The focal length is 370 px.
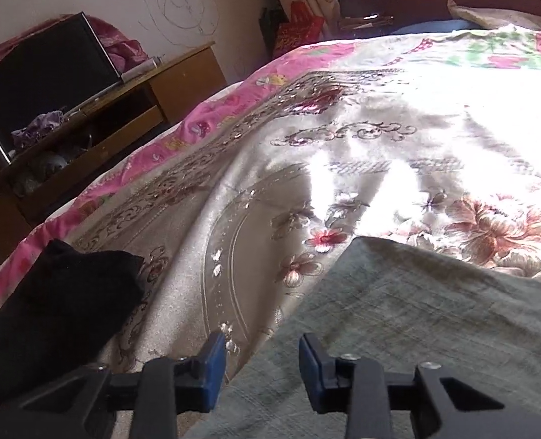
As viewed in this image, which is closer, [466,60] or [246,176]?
[246,176]

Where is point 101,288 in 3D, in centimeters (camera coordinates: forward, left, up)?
(37.6, 18.8, -7.4)

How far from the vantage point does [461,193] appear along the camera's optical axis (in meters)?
0.353

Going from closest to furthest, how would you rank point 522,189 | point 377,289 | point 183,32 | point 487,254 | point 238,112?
point 377,289 < point 487,254 < point 522,189 < point 238,112 < point 183,32

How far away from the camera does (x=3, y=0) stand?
116.0 centimetres

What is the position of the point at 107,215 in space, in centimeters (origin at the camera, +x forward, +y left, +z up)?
(65.5, 30.7, 1.2)

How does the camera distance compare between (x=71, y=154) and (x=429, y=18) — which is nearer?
(x=71, y=154)

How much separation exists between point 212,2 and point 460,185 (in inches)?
88.76

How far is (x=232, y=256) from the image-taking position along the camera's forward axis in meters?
0.386

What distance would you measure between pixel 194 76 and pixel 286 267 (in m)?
1.337

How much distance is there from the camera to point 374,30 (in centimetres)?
171.9

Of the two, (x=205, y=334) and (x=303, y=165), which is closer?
(x=205, y=334)

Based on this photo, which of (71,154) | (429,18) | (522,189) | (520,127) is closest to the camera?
(522,189)

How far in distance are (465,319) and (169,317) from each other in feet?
0.843

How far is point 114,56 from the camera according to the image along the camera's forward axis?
1.591 m

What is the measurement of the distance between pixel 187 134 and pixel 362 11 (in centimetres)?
169.4

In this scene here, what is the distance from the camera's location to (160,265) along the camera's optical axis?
0.423 meters

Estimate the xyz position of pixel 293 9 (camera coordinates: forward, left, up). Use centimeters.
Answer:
(211.6, -15.7, 135.7)

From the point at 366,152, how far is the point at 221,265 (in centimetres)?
24.6

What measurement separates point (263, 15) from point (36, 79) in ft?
5.384

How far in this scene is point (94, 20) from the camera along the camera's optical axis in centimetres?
150.1

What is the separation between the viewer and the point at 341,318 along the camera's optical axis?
0.214 m

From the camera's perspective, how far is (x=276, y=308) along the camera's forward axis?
11.75 inches
